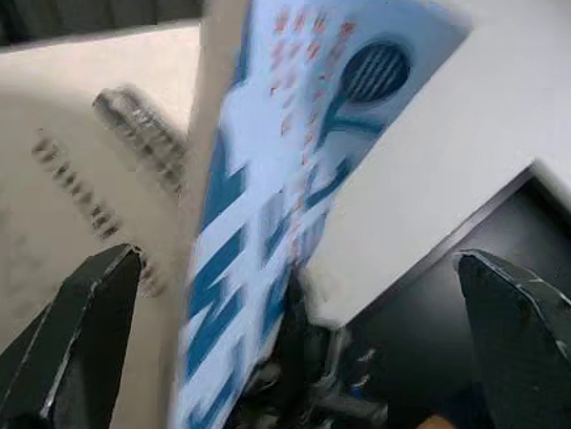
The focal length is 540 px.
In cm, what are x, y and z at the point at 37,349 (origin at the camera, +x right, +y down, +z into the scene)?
(-3.4, 1.8, 7.2)

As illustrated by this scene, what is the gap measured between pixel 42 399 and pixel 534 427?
0.231 ft

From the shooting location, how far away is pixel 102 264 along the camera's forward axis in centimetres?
9.4

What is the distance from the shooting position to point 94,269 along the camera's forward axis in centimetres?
9.1

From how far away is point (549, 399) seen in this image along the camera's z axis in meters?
0.079

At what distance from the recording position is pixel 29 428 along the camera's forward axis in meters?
0.066

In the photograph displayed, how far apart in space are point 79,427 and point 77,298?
18 mm

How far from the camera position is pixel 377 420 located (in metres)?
0.244

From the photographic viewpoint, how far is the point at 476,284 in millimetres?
109

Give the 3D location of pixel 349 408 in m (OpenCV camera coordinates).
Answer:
(0.027, 0.084, 0.238)

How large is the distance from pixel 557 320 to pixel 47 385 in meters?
0.073

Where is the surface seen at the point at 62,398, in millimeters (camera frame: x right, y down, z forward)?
(-29, 24, 69)

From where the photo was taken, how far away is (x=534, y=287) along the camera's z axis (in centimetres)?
9.0

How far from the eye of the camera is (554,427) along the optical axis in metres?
0.078

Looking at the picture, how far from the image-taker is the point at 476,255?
10.8 centimetres
